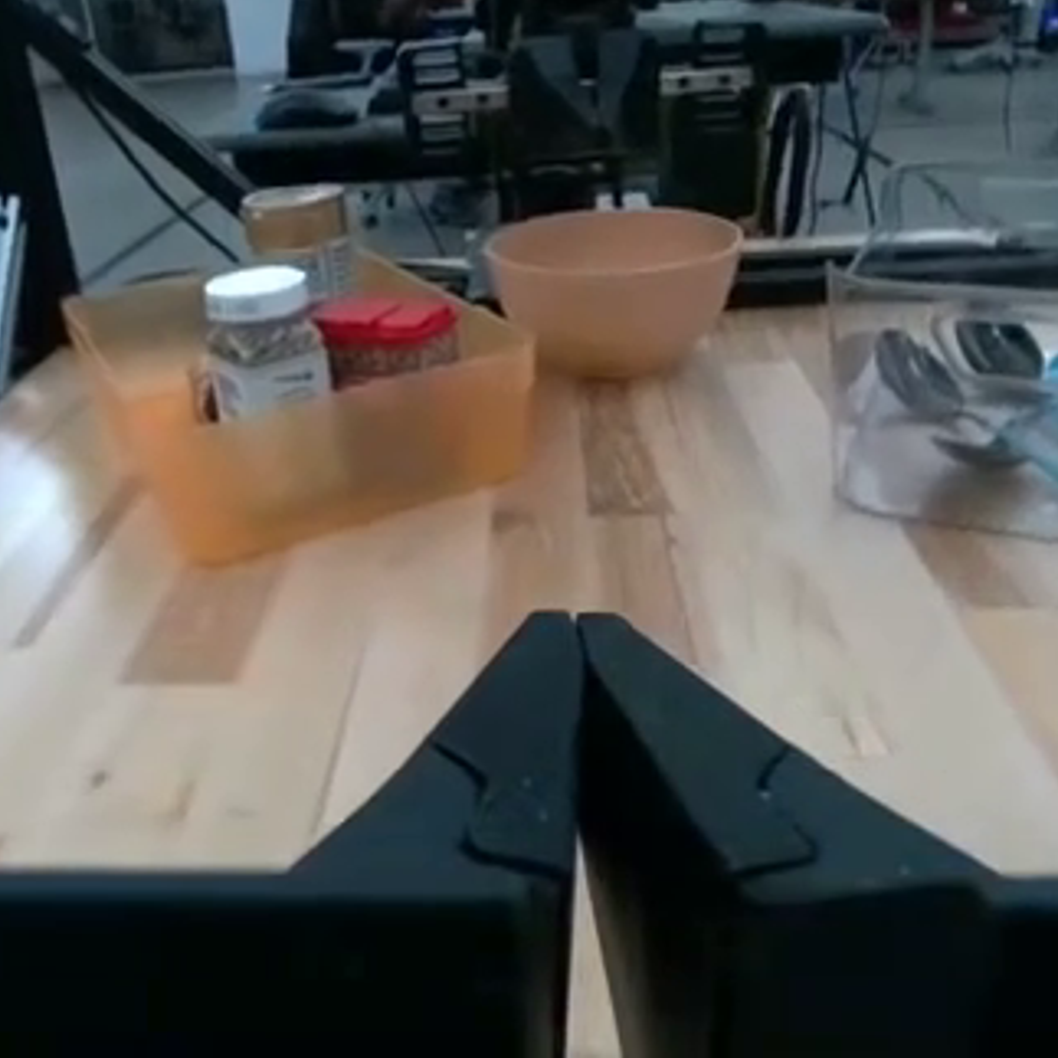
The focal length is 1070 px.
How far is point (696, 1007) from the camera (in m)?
0.07
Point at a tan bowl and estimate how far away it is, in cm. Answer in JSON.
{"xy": [614, 280], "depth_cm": 56.9}
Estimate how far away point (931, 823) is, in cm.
30.5
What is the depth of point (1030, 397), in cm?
41.5
